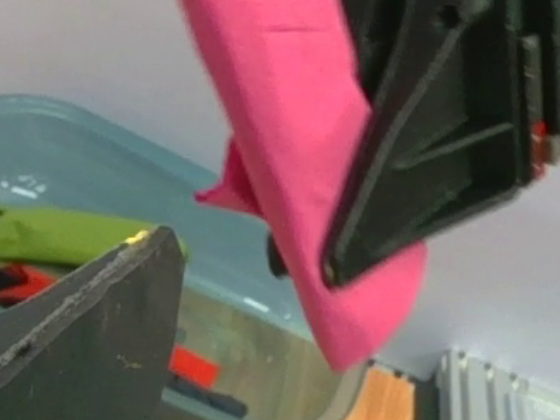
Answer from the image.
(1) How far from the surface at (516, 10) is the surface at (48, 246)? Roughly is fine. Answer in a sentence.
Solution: My estimate is 55 cm.
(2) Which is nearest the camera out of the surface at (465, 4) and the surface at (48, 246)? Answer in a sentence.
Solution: The surface at (465, 4) is closest.
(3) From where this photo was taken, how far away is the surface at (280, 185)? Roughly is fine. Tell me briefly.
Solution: Estimated at 22 cm.
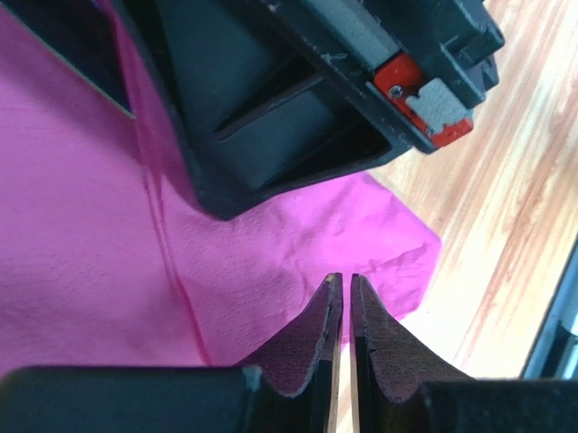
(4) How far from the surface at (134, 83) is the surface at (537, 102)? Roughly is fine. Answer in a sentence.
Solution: My estimate is 23 cm.
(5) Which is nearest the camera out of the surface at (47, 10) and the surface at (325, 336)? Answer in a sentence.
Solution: The surface at (325, 336) is closest.
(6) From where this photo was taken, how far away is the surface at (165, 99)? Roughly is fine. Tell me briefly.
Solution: Estimated at 12 cm.
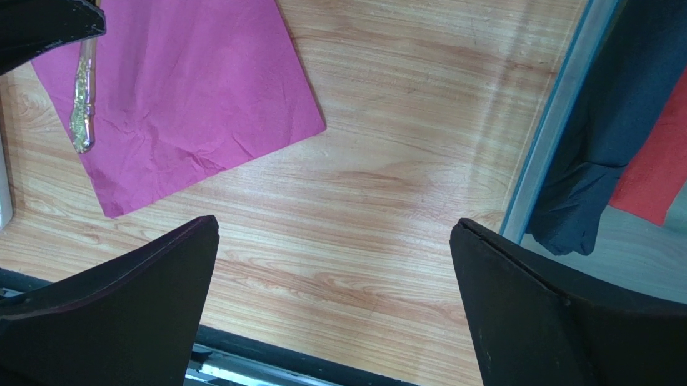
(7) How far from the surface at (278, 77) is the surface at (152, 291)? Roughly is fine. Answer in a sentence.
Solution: My estimate is 20 cm.
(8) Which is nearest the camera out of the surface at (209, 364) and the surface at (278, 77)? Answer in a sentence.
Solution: The surface at (278, 77) is closest.
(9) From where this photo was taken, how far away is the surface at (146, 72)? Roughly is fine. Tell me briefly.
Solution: Estimated at 29 cm.
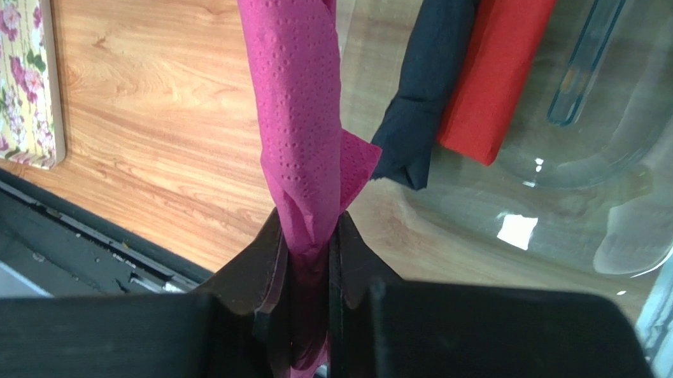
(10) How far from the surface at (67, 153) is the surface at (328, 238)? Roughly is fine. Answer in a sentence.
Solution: My estimate is 50 cm.
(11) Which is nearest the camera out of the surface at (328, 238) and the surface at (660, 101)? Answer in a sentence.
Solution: The surface at (328, 238) is closest.
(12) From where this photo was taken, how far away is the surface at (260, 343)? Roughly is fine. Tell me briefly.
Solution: Estimated at 6 cm.
